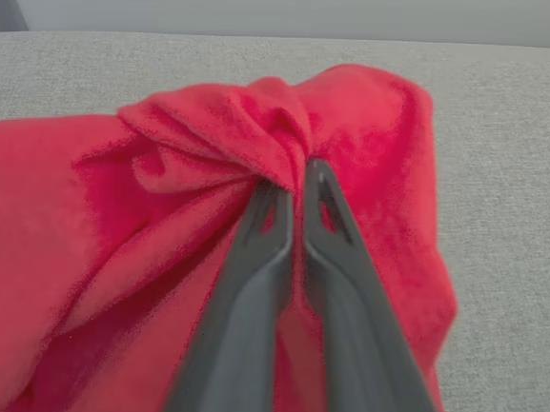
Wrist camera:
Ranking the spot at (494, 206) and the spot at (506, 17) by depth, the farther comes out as the spot at (506, 17).
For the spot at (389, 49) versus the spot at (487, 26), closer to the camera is the spot at (389, 49).
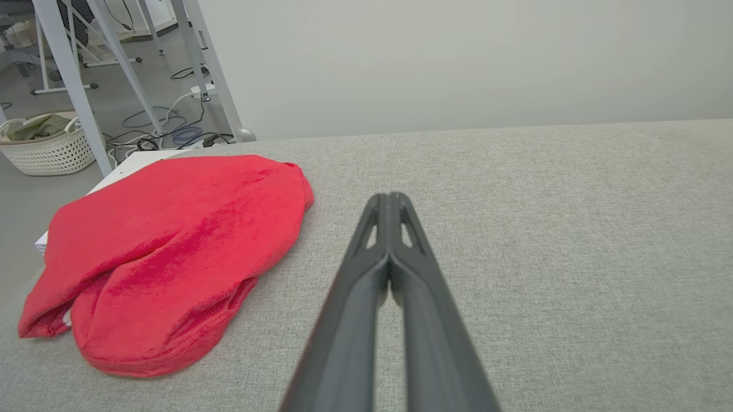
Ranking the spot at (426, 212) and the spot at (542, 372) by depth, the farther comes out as the spot at (426, 212).
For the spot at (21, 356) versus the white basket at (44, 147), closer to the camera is the spot at (21, 356).
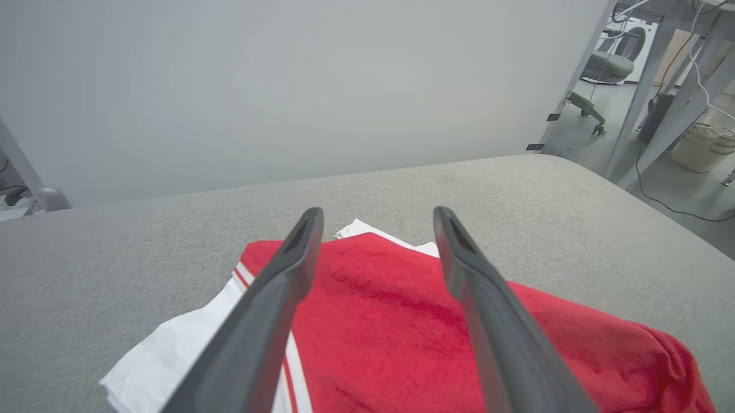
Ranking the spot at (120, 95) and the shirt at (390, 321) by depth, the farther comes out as the spot at (120, 95).
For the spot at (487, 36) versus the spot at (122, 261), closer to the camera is the spot at (122, 261).
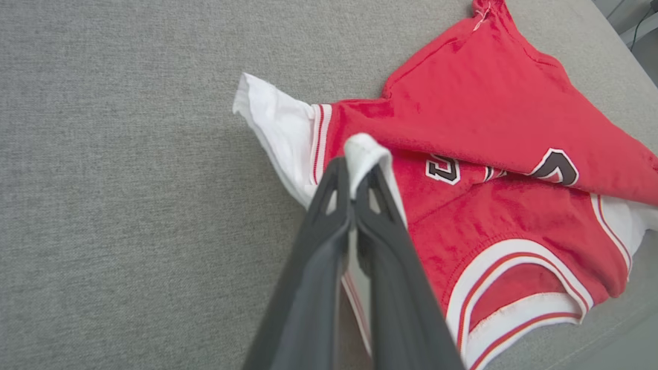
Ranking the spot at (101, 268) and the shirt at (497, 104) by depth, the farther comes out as the shirt at (497, 104).
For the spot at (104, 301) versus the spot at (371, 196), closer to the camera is the spot at (371, 196).
